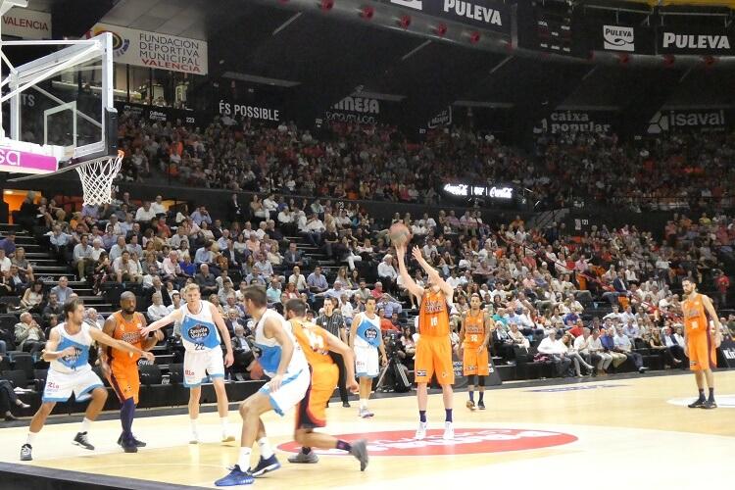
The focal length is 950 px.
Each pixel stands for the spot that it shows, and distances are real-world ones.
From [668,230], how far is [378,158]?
412 inches

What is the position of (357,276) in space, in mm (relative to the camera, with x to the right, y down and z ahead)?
(-248, 766, 22969)

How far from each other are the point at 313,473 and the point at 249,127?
2208 cm

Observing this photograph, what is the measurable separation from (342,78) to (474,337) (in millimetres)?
19283

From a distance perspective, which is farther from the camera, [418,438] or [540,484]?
[418,438]

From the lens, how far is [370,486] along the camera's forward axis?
7.20m

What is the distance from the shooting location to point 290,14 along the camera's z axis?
93.5 ft

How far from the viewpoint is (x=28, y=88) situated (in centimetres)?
1269

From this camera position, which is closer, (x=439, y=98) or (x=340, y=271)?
(x=340, y=271)

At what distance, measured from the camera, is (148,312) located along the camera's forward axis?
56.1 feet

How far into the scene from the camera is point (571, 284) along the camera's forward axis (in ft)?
87.9

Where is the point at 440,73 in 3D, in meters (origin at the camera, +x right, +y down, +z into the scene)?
(2.65, -6.23, 34.59)

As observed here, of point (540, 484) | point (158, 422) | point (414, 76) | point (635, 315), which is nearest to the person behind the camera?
point (540, 484)

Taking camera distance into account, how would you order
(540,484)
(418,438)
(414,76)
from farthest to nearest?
1. (414,76)
2. (418,438)
3. (540,484)

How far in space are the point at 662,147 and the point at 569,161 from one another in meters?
4.70

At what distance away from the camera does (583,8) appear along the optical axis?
3391cm

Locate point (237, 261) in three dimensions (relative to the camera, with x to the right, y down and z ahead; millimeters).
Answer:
(-2887, 359, 21219)

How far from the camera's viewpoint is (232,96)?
31.6m

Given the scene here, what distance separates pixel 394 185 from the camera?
29656mm

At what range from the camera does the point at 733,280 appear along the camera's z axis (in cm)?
3086

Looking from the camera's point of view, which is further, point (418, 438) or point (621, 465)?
point (418, 438)

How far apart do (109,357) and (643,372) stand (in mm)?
16333

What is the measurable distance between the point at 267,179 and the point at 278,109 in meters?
7.39
